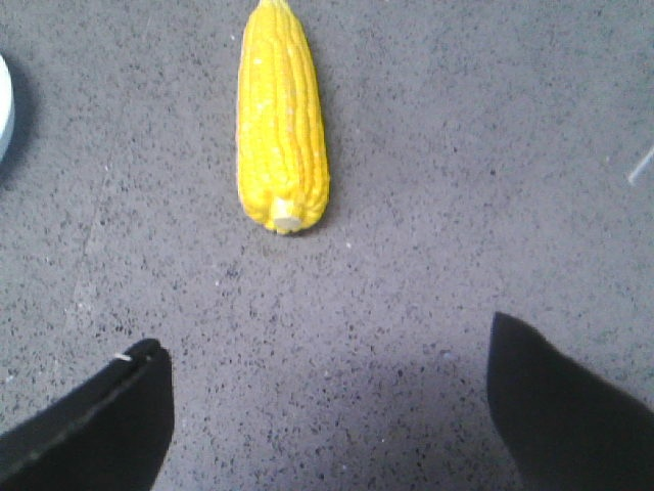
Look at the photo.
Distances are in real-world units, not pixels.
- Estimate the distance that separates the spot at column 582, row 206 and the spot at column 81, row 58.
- 343 millimetres
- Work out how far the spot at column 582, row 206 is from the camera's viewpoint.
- 303 millimetres
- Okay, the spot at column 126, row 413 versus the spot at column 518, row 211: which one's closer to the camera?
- the spot at column 126, row 413
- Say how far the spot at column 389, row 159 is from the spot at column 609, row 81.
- 169 millimetres
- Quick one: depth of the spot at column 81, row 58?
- 352 millimetres
